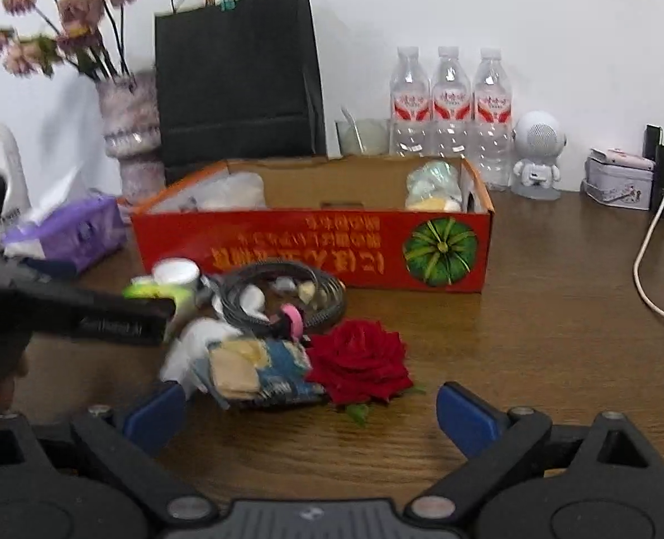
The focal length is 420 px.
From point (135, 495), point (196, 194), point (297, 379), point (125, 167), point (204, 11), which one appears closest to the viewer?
point (135, 495)

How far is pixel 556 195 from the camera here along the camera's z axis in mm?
576

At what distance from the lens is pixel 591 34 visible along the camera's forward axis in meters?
0.500

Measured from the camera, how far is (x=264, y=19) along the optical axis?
518 mm

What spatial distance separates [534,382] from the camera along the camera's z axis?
0.755ft

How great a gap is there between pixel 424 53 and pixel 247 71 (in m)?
0.277

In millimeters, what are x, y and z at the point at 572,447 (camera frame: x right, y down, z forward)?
(56, 40, 78)

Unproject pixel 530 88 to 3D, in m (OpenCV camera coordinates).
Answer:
(0.321, -0.294, 0.571)

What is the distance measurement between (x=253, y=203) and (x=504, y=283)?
30.7 cm

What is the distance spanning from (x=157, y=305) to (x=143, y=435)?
0.144 metres

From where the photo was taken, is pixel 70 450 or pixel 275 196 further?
pixel 275 196

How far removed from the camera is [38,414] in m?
0.219

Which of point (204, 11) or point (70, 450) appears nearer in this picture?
point (70, 450)

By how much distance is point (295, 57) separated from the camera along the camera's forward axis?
20.88 inches

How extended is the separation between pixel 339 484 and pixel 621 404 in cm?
17.7

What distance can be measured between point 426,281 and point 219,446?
20.7 centimetres

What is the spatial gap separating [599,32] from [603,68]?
0.211ft

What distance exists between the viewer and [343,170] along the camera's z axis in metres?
0.530

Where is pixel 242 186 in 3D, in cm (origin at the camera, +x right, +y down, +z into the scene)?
(-10.6, -10.0, 48.3)

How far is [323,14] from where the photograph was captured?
591 millimetres

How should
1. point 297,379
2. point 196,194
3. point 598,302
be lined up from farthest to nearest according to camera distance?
point 196,194
point 598,302
point 297,379

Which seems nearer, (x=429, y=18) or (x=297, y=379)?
(x=297, y=379)

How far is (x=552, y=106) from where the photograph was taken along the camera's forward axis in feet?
1.885
